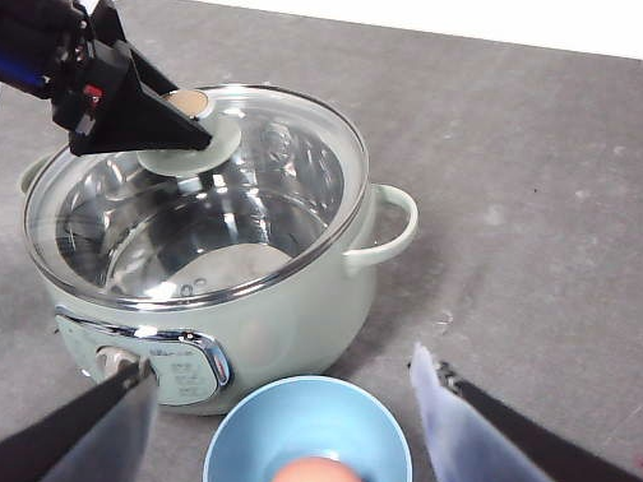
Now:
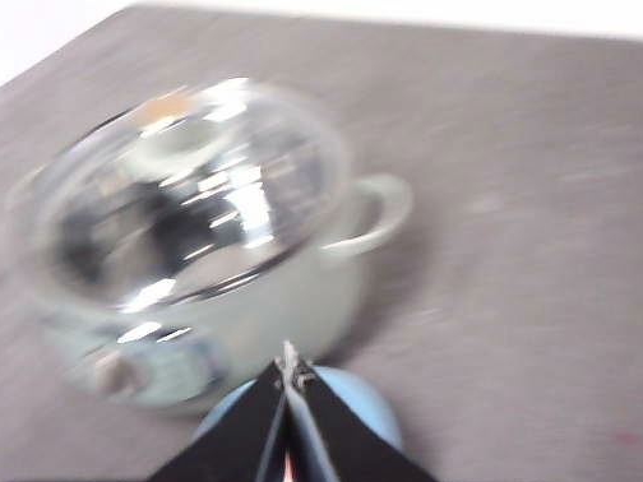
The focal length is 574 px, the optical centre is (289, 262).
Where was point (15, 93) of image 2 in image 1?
hidden
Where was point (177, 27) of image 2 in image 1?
[180, 20]
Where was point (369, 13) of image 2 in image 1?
[376, 19]
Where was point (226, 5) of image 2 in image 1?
[230, 2]
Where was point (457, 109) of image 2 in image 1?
[465, 119]
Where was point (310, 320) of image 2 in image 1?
[324, 327]
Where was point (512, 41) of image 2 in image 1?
[519, 56]
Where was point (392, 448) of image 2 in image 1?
on the gripper
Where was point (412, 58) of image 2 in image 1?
[419, 66]
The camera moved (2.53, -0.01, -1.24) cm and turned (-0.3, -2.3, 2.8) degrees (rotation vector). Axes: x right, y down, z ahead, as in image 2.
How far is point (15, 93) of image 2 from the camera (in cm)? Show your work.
Match in image 1: hidden, so can't triangulate
Estimated depth ≈ 86.4 cm
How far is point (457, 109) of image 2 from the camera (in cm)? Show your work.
Match in image 1: (465, 119)
Lens distortion: small
With the camera's turn undone = (465, 119) rotated by (0.3, 2.3, -2.8) degrees = (483, 105)
Disparity in x = 483 - 457 = 26 px
Pixels from centre = 483 - 289 = 194 px
Depth = (focal length · move right - pixels from centre · move ahead) / disparity = (574 · 2.53 - 194 · (-1.24)) / 26 = (1452.22 - (-240.56)) / 26 = 1692.78 / 26 = 65.1 cm
